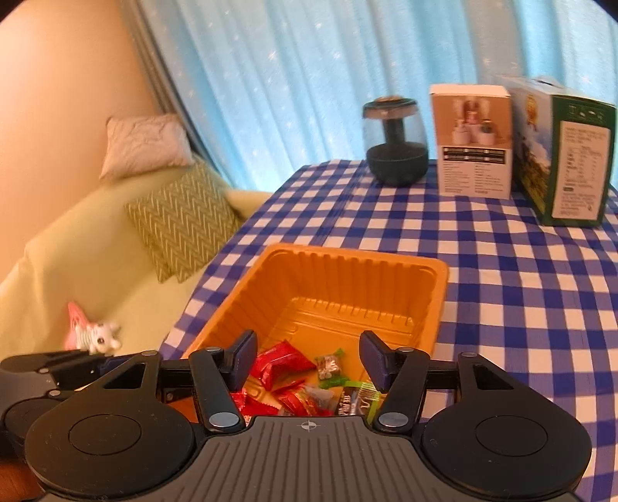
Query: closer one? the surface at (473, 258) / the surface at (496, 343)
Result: The surface at (496, 343)
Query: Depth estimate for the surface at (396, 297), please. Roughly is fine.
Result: 297 millimetres
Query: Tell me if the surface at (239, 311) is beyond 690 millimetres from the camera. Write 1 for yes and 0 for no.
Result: 0
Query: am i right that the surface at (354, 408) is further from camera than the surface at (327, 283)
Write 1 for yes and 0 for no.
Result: 0
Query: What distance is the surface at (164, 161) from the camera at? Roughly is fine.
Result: 1100 millimetres
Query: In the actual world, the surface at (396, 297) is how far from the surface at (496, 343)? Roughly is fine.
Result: 121 millimetres
